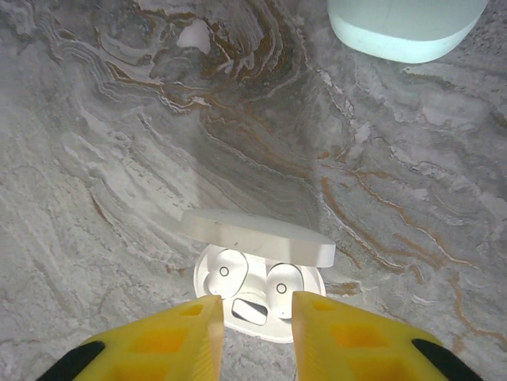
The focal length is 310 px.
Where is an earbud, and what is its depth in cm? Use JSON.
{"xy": [224, 281], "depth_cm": 13.1}
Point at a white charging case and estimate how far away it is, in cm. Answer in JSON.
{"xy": [402, 31], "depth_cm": 11.6}
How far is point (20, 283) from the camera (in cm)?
19.5
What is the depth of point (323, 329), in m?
0.07
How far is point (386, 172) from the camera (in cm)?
13.7
